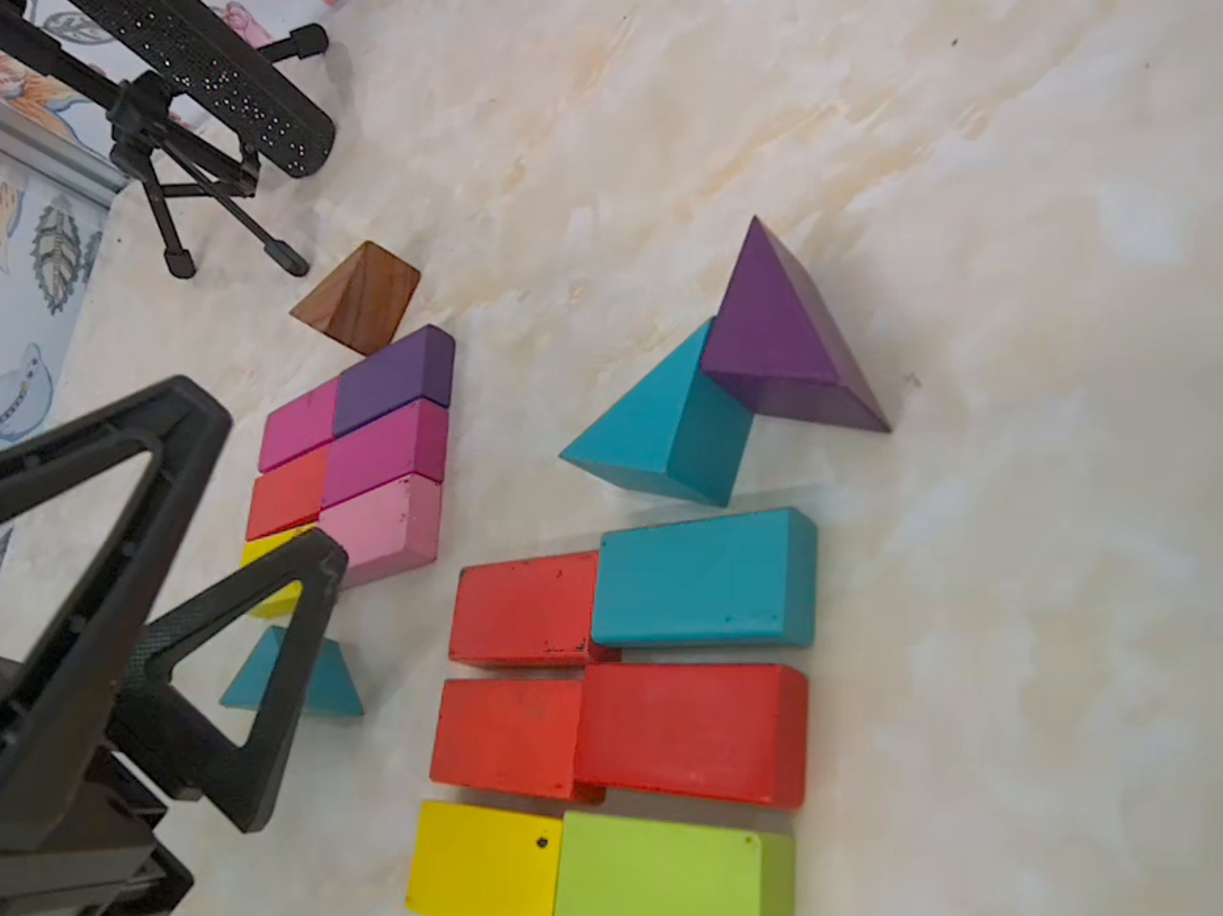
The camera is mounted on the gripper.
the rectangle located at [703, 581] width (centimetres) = 3.0
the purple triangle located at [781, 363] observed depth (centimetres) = 21.1
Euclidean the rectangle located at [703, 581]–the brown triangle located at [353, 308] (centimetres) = 22.0
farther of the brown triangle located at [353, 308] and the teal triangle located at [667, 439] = brown triangle
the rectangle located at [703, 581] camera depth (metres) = 0.226
